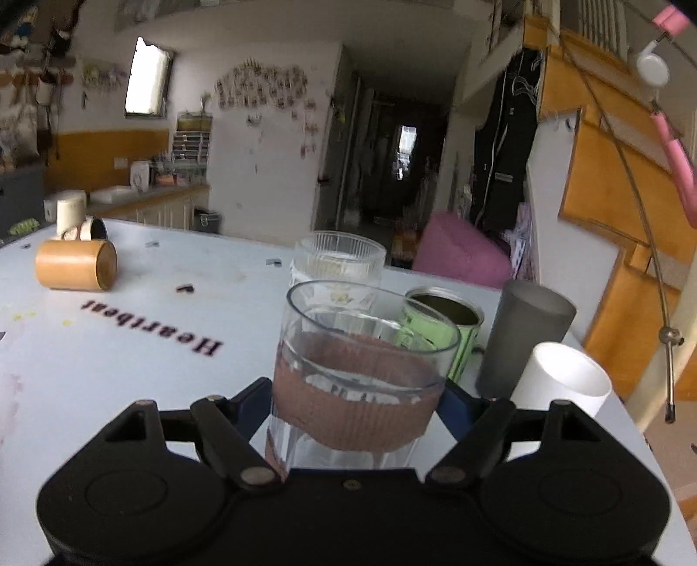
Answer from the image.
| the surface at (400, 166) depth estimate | 160 in. |
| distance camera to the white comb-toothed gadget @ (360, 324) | Not in the image. |
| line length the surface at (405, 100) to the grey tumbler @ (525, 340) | 173 in. |
